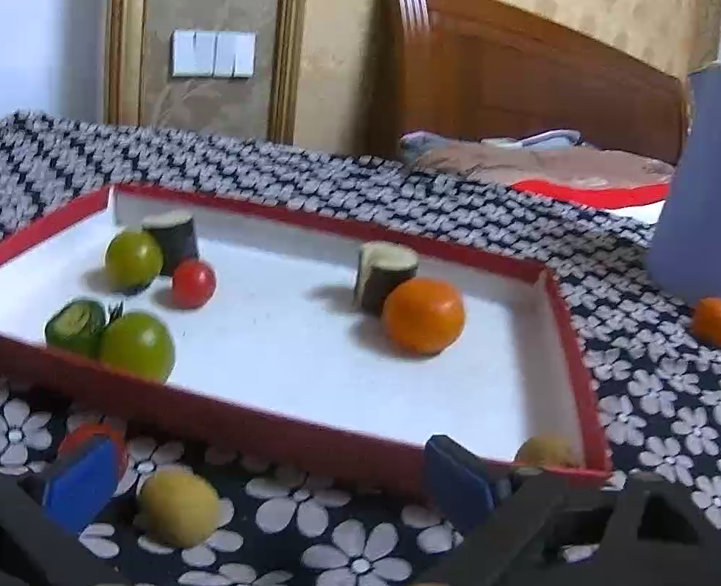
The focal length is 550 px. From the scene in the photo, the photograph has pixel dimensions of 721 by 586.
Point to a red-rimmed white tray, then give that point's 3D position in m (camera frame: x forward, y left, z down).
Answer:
(310, 431), at (0.194, 0.018, 0.050)

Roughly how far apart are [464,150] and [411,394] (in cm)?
103.4

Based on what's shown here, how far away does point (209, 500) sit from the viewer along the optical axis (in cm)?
17.1

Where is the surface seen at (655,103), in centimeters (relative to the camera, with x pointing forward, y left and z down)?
(196.8, -126.6, -78.3)

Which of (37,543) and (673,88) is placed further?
(673,88)

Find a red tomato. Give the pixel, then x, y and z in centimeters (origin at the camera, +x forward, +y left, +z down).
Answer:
(194,284), at (29.4, 9.2, -0.5)

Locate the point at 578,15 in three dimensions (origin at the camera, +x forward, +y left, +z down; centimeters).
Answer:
(162.5, -79.0, -94.9)

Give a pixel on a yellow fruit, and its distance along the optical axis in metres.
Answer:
[179, 506], 0.163 metres

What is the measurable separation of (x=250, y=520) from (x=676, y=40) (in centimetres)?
274.4

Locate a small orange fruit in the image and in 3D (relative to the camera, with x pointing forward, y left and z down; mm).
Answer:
[715, 321], at (378, -292, 20)

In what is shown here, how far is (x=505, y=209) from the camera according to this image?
0.58m

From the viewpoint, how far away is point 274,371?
0.868 feet

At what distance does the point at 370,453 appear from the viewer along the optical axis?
0.20m

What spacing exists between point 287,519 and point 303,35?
3.818 ft

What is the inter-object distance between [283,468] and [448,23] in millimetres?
1311

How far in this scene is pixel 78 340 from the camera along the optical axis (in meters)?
0.22

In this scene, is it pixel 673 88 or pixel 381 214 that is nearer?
pixel 381 214

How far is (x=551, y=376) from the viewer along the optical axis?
0.28 m

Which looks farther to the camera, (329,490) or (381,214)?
(381,214)

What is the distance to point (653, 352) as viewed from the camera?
0.35 metres

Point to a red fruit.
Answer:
[77, 438]

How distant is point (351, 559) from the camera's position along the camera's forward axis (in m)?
0.18
